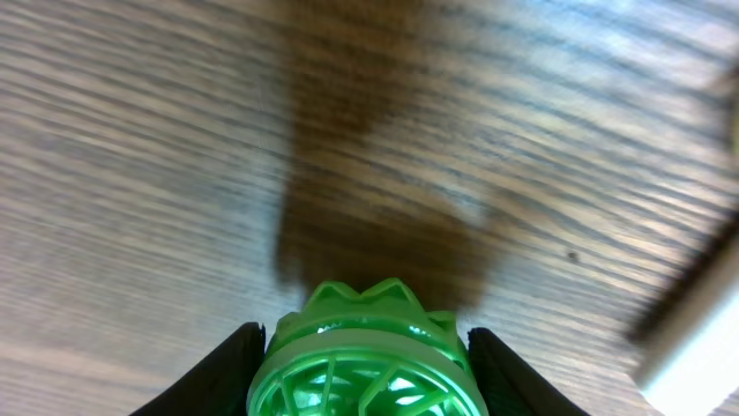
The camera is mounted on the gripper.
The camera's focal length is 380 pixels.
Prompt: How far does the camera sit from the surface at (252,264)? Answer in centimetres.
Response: around 10.1 cm

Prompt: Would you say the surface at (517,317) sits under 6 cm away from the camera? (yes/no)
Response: no

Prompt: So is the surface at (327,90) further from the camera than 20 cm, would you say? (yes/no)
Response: no

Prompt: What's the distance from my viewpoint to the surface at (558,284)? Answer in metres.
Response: around 0.093 m

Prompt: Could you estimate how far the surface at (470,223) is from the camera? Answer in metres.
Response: around 0.087 m

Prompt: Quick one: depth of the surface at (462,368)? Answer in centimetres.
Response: around 7.8 cm

